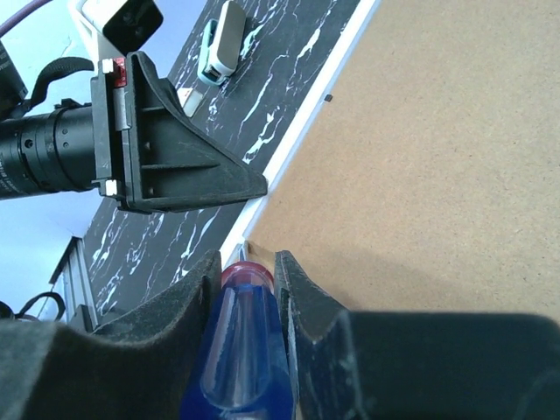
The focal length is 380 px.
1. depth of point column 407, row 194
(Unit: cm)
roughly 17.2 cm
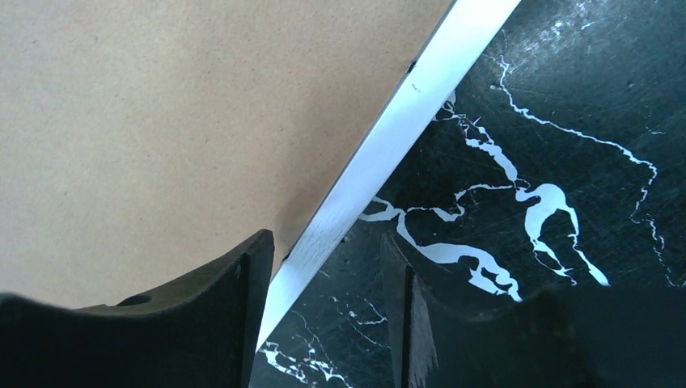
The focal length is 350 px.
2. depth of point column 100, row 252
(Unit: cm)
roughly 19.4 cm
